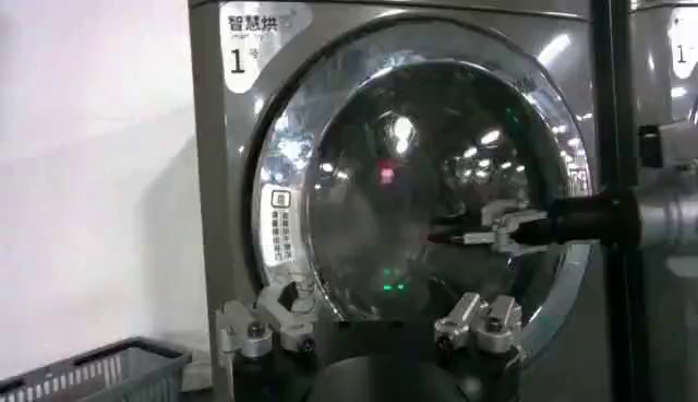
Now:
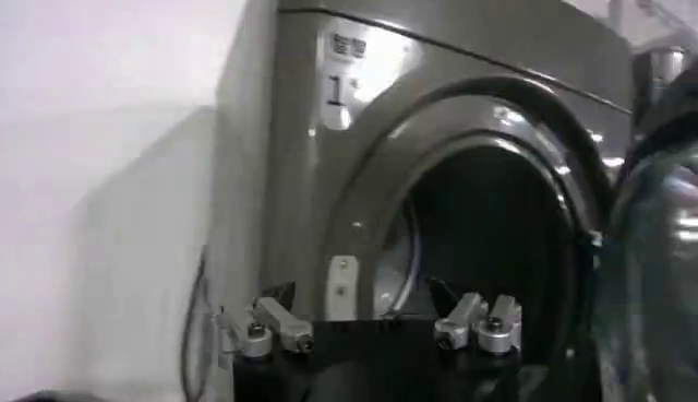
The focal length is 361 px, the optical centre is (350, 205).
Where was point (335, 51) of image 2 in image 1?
[232, 30]
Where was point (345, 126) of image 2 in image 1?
[247, 88]
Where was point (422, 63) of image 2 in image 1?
[310, 22]
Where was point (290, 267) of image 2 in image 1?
[219, 205]
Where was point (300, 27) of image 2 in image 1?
[203, 17]
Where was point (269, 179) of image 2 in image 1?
[197, 141]
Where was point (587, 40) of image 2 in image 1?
out of view
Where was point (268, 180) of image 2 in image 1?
[197, 142]
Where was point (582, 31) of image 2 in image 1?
out of view
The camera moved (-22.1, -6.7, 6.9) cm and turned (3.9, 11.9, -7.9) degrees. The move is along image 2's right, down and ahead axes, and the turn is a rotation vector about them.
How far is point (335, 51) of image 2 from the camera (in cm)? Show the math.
Same point in image 1: (232, 30)
Lens distortion: small
With the camera's turn undone = (232, 30) rotated by (-3.9, -11.9, 7.9) degrees = (174, 25)
Parallax in x = 174 - 335 = -161 px
Pixels from centre = 174 - 350 = -176 px
Depth = (focal length * move right - pixels from centre * move ahead) / parallax = (361 * (-22.1) - (-176) * 6.9) / (-161) = (-7978.1 - (-1214.4)) / (-161) = -6763.7 / (-161) = 42.0 cm
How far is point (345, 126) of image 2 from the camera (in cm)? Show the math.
Same point in image 1: (247, 88)
Lens distortion: small
With the camera's turn undone = (247, 88) rotated by (-3.9, -11.9, 7.9) degrees = (180, 87)
Parallax in x = 180 - 345 = -165 px
Pixels from centre = 180 - 350 = -170 px
Depth = (focal length * move right - pixels from centre * move ahead) / parallax = (361 * (-22.1) - (-170) * 6.9) / (-165) = (-7978.1 - (-1173)) / (-165) = -6805.1 / (-165) = 41.2 cm
